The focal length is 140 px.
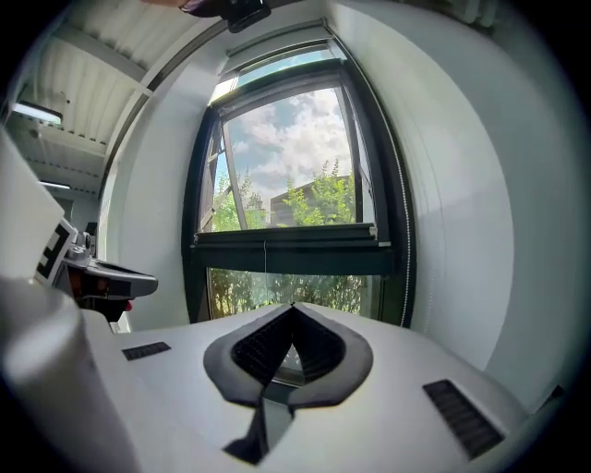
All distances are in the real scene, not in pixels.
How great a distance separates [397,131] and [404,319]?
45.6cm

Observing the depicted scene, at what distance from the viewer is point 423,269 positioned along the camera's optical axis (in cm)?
22.7

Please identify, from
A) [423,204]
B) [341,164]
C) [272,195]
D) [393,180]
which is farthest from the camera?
[272,195]

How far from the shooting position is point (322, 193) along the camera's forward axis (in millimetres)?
651

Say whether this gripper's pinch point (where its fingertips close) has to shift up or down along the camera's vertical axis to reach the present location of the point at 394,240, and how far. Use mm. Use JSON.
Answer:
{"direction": "up", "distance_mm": 37}

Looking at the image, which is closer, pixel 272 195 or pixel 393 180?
pixel 393 180

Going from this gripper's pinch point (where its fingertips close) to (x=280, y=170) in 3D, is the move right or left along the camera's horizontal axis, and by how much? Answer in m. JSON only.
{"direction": "left", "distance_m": 0.062}

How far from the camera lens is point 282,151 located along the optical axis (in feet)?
2.139

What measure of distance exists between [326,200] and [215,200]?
0.557 m

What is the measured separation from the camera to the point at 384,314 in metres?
0.352

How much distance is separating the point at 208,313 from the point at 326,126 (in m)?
1.067

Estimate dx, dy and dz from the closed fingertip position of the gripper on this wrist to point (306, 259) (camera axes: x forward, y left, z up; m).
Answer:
(0.272, -0.041, -0.016)

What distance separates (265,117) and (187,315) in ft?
3.367

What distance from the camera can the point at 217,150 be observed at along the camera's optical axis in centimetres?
64.1

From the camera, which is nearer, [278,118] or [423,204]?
[423,204]

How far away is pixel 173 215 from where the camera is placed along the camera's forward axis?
0.457 metres

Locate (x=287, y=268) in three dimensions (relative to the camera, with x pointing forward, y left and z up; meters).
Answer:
(0.394, 0.017, -0.098)

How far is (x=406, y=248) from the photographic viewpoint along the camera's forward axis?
0.265m

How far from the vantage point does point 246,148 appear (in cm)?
69.3

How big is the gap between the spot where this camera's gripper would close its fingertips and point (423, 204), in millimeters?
312

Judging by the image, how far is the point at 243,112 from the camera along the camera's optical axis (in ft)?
2.025

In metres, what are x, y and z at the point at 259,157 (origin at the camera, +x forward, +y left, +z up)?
(0.689, 0.180, 0.409)

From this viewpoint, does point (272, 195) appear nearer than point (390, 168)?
No

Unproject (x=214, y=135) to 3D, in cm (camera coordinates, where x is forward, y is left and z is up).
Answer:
(60.0, 41.9, 52.3)

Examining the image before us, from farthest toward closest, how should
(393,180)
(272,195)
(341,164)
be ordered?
(272,195) → (341,164) → (393,180)

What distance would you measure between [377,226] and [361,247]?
6.4 cm

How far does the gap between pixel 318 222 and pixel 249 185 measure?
428mm
